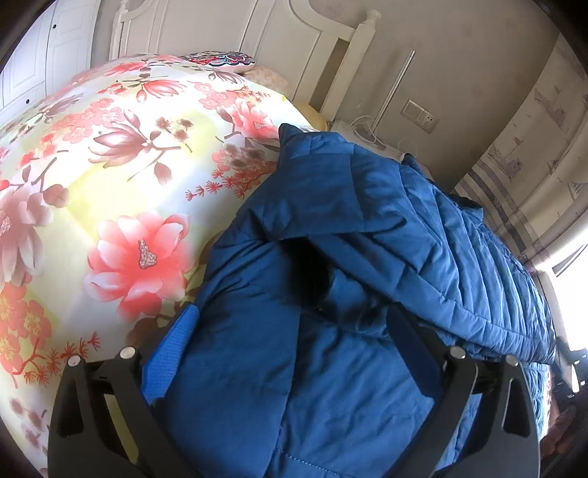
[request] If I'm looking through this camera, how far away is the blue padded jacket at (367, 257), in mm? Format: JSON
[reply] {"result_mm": 111}
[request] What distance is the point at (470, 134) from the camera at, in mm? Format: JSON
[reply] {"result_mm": 738}
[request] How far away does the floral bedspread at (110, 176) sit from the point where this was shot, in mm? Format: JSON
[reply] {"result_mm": 119}
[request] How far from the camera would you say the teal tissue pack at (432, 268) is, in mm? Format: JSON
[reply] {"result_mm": null}
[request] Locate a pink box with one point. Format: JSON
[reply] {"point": null}
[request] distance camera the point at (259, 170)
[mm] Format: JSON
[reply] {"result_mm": 217}
